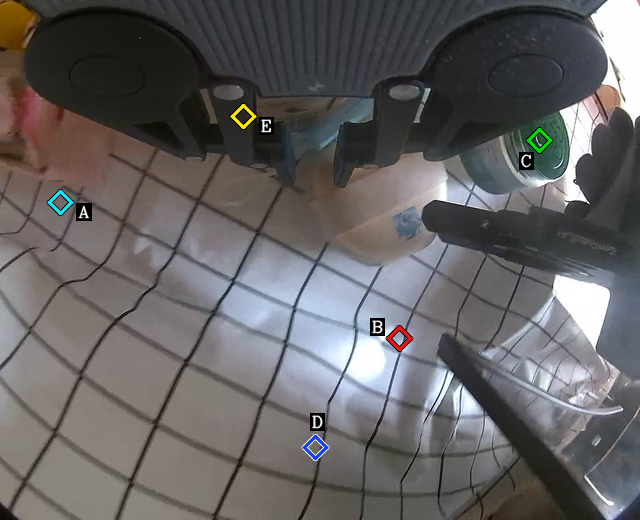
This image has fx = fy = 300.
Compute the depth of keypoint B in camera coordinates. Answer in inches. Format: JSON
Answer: {"result_in": 8.6}
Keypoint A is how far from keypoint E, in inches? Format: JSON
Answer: {"result_in": 7.9}
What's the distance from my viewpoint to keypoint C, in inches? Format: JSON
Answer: {"result_in": 5.6}
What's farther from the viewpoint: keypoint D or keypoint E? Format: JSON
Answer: {"result": "keypoint D"}
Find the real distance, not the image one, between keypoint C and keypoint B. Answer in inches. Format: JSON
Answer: {"result_in": 7.0}
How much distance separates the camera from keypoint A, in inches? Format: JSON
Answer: {"result_in": 6.4}
